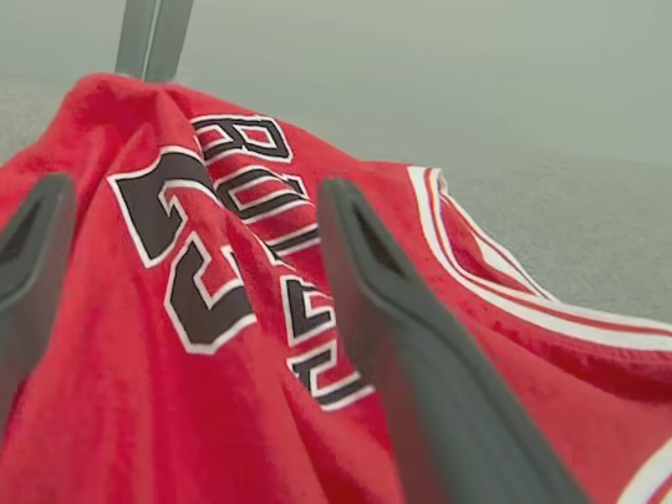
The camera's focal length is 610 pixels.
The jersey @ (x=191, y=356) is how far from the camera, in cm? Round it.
The camera is separated from the jersey @ (x=191, y=356) by 20cm.
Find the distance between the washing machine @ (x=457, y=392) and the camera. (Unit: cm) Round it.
I don't see the washing machine anywhere in the frame.
